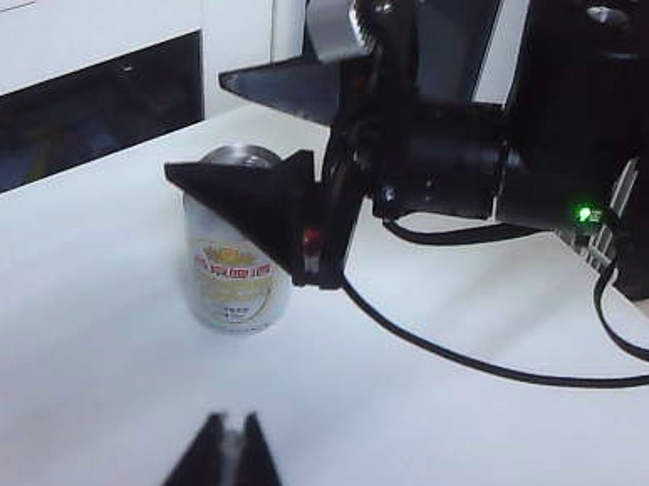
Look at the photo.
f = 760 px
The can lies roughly 358 millimetres from the fingertips.
